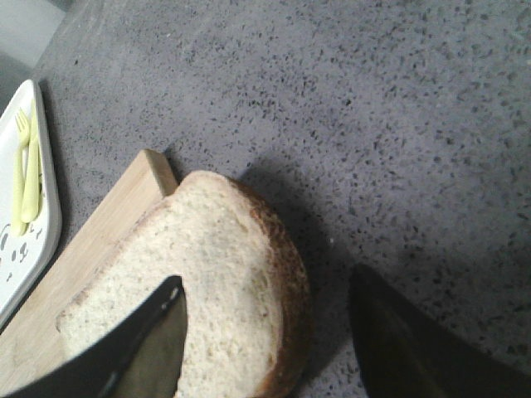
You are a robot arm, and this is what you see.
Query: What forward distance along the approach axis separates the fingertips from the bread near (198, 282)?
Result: Roughly 0.040 m ahead of the tips.
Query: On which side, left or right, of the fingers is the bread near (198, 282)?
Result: That's left.
